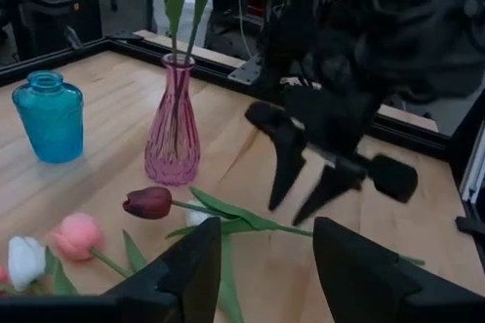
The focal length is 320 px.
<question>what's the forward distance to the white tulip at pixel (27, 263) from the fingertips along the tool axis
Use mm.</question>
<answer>Something like 106 mm.</answer>
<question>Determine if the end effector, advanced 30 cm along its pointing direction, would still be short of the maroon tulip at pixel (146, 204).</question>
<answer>No</answer>
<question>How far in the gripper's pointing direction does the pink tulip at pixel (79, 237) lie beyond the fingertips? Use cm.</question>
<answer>Around 15.1 cm forward.</answer>
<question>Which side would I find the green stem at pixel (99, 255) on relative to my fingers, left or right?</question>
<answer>Pretty sure it's left.</answer>
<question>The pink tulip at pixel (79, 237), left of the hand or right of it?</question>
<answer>Left!</answer>
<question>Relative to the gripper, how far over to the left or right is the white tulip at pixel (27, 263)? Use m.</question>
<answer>0.174 m left, approximately.</answer>
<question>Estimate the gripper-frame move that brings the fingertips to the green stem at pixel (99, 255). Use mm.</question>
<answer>The TCP reaches the green stem at pixel (99, 255) after a tool-frame translation of 143 mm left, 112 mm down and 154 mm forward.</answer>
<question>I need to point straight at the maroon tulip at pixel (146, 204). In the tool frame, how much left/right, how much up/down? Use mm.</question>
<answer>It's 103 mm left and 74 mm down in the gripper's frame.</answer>
